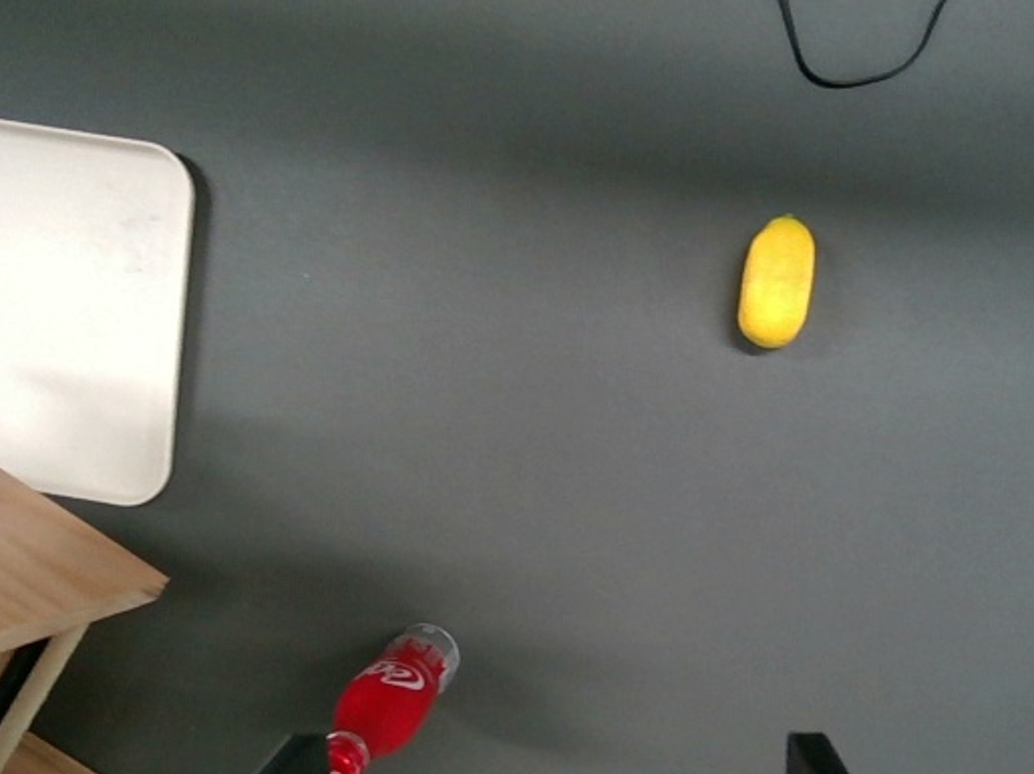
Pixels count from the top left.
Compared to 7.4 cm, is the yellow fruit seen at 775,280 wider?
No
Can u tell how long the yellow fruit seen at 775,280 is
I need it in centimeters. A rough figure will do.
9 cm
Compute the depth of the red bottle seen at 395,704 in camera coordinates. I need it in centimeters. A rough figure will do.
48 cm
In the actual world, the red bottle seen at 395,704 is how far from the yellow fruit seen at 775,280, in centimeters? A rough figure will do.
37 cm
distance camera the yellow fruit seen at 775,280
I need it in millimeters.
512 mm
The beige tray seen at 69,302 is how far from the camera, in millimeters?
579 mm
